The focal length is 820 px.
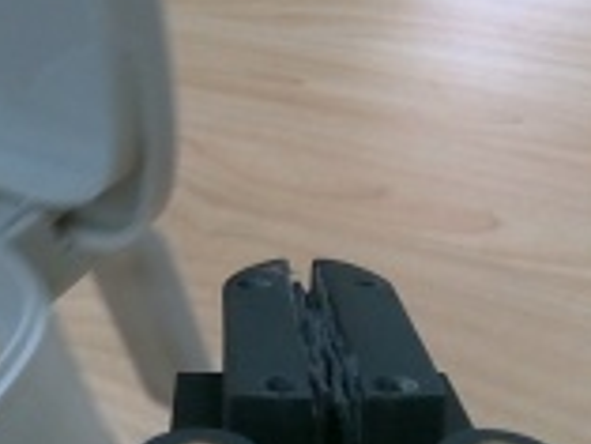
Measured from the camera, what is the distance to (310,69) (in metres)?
0.377

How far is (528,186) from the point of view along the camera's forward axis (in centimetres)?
28.8

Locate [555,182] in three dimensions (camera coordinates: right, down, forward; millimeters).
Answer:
(88, -13, 288)

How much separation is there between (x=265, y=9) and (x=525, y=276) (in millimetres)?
241

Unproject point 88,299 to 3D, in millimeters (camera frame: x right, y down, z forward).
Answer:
(-69, 26, 268)

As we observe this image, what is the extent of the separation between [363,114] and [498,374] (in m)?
0.147

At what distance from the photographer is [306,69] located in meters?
0.378

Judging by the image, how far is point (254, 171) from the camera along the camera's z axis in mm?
317

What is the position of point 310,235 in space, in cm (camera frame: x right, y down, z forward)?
(0.5, 0.5, 28.2)

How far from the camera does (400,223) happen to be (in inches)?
11.04

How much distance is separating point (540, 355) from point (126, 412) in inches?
4.56

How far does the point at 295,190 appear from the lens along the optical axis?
30.4cm

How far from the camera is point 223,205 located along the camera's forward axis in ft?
0.988

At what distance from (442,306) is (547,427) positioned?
5.1 centimetres

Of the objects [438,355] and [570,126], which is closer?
[438,355]

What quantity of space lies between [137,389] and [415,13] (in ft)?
0.833

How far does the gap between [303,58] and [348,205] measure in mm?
119

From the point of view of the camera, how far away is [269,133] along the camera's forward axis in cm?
33.7

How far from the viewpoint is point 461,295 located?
0.818ft
